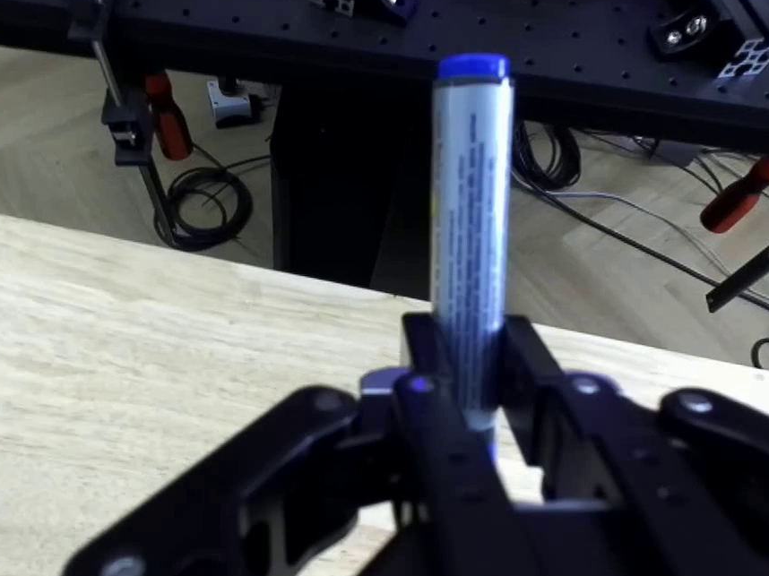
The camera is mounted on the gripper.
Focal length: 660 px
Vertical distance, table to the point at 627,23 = 5.1 centimeters
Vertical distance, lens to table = 36.2 centimeters
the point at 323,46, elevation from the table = 4.1 centimeters
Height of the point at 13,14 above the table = 3.4 centimeters
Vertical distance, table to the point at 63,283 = 0.0 centimeters
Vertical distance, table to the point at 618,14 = 5.1 centimeters
